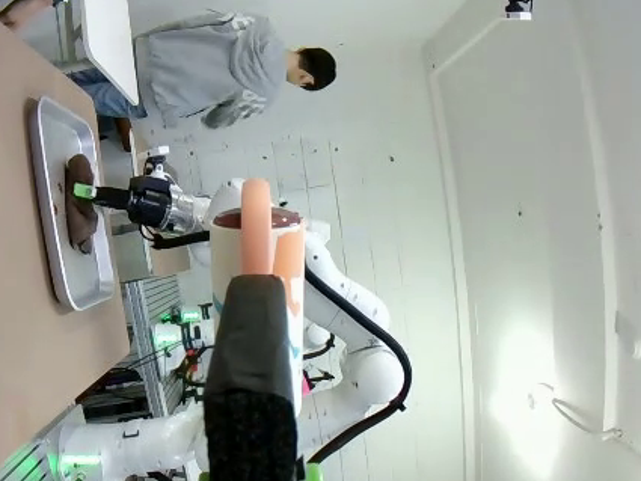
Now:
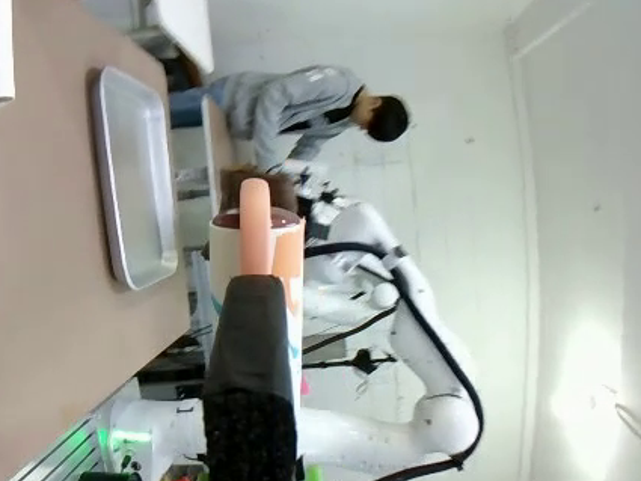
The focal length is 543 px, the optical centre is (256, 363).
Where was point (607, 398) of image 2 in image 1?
[545, 395]
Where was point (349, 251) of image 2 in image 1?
hidden
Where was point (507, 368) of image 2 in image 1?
[443, 378]
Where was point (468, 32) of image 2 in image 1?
[384, 53]
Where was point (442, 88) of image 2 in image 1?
[361, 109]
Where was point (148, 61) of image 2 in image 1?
[79, 93]
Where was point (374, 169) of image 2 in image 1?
[298, 194]
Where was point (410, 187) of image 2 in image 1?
[335, 209]
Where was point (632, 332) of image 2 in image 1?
[563, 328]
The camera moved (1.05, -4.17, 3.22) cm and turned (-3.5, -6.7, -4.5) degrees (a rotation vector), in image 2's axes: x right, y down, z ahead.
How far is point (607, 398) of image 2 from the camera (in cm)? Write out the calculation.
Same point in image 1: (545, 395)
Lens distortion: too large to triangulate
Estimated depth ≈ 276.2 cm
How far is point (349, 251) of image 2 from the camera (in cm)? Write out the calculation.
Same point in image 1: hidden, so can't triangulate
Estimated depth ≈ 99.6 cm
